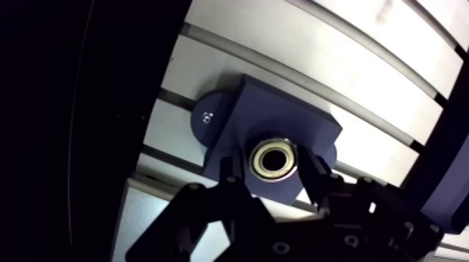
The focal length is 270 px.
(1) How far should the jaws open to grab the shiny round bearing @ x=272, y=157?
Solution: Roughly 3.1 centimetres
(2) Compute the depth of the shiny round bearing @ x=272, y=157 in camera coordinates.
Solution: Roughly 17.6 centimetres
